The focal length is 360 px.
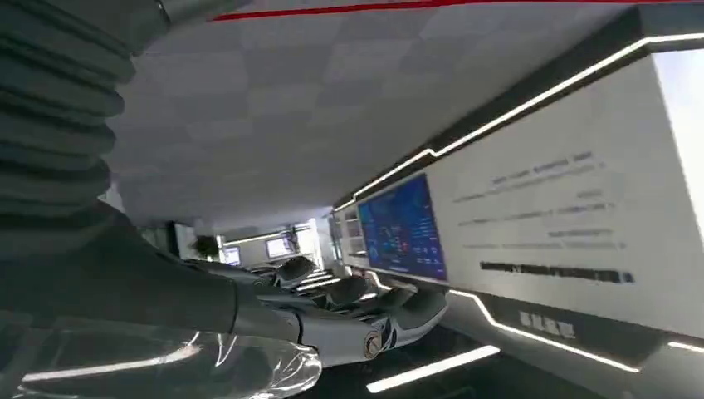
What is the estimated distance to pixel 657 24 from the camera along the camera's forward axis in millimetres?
2154
